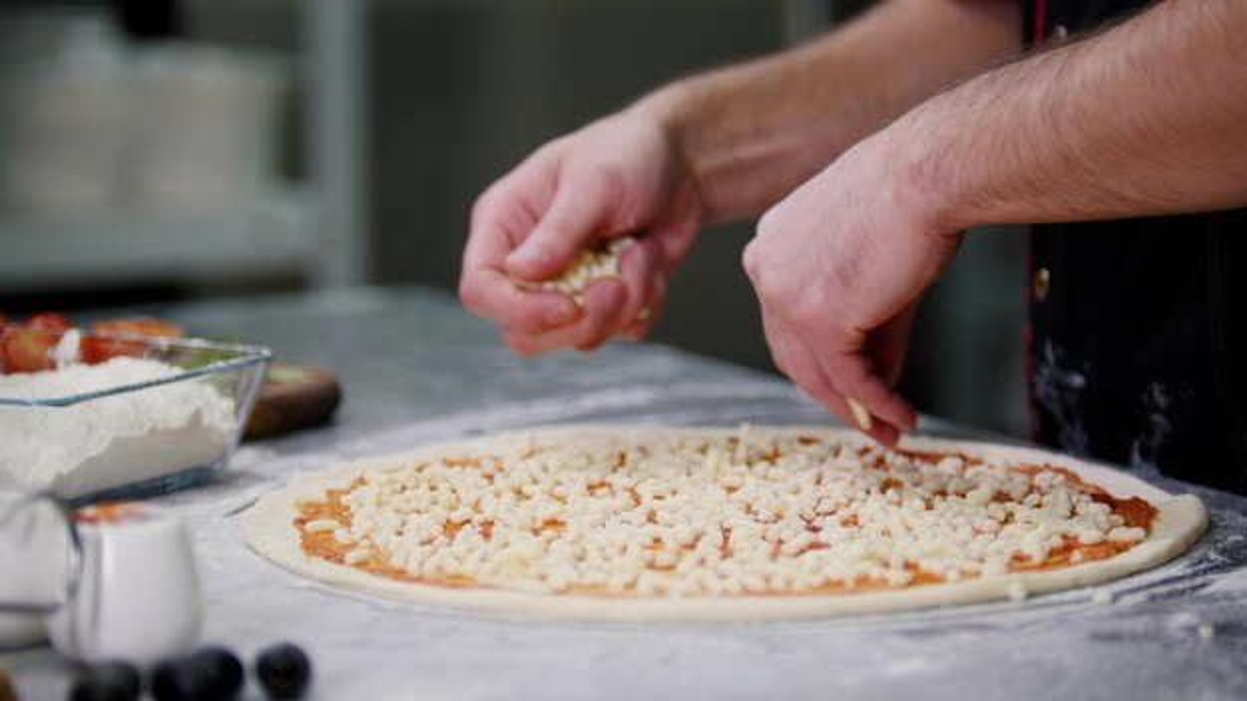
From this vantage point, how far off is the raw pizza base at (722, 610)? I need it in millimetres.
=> About 995 millimetres from the camera.
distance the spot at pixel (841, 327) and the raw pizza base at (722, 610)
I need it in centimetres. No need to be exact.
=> The distance is about 20 centimetres.
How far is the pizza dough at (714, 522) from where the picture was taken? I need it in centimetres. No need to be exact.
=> I'd estimate 110 centimetres.
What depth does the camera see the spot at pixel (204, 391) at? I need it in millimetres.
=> 1187 millimetres from the camera.
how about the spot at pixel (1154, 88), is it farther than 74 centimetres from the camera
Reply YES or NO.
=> YES.
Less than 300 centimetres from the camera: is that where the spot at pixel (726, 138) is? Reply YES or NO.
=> YES.
